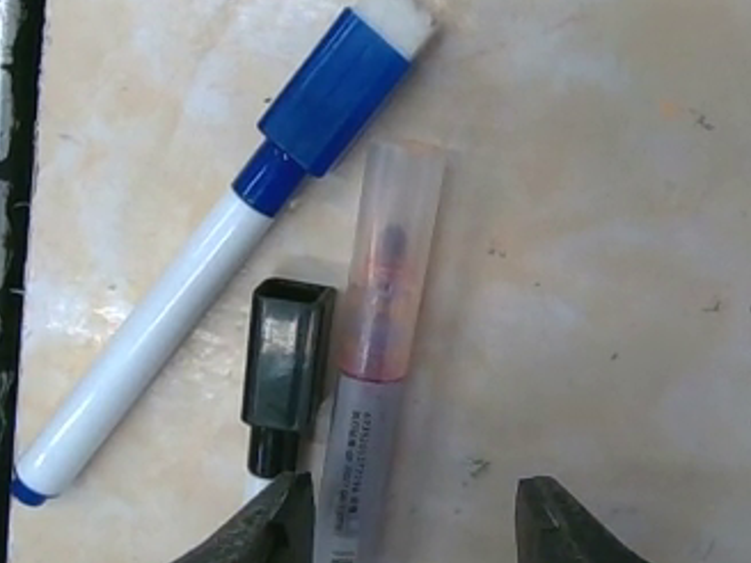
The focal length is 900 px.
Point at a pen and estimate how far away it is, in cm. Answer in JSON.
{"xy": [406, 175], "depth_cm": 14.5}
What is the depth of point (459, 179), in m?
0.15
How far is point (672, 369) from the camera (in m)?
0.16
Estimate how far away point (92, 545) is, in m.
0.17
